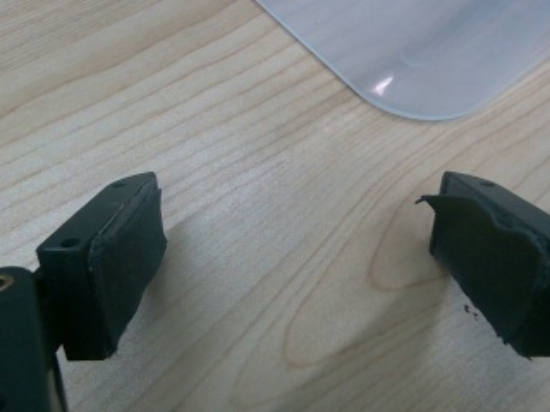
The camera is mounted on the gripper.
**Check the photo: how much farther is point (375, 131) than point (523, 363), in cm?**
2.7 cm.

**Check the photo: how much farther is point (396, 133) than point (542, 342), in cm?**
5.2 cm.

**camera to point (50, 296) longer than camera to point (229, 309)? Yes or no?**
No.

